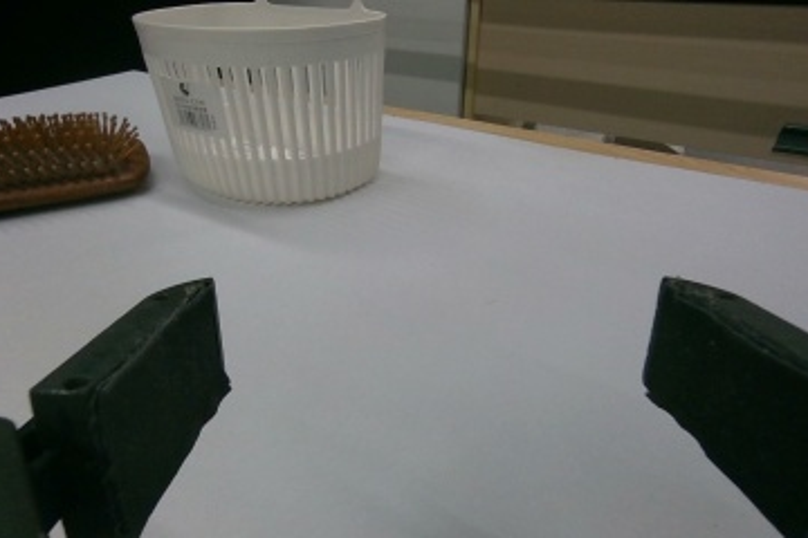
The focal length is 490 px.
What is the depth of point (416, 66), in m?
1.49
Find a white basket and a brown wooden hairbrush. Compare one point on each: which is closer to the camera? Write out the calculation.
White basket: at (265, 70), depth ≈ 25.2 cm
Brown wooden hairbrush: at (48, 160), depth ≈ 30.1 cm
Compare the depths: 25.2 < 30.1
Closer: white basket
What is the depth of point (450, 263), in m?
0.25
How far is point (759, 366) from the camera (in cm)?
7.1
